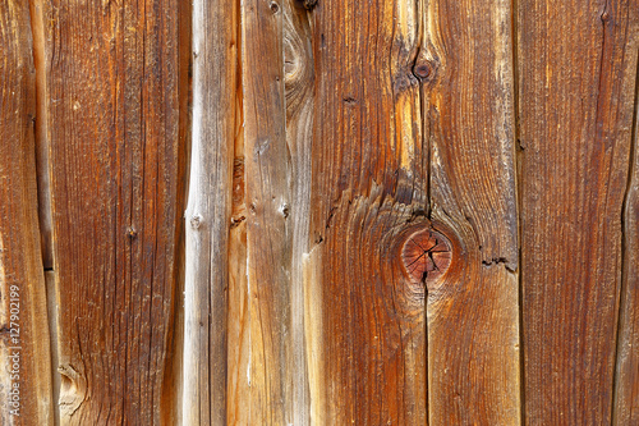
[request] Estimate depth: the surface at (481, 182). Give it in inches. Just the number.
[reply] 14.5
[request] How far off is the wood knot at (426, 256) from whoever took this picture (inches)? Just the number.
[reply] 14.5
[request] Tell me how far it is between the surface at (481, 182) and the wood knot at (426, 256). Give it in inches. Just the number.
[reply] 2.9
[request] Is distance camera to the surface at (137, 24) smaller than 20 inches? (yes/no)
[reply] yes
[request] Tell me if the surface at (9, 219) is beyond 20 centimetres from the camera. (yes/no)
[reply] yes
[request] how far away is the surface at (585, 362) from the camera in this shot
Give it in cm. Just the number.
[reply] 37.6
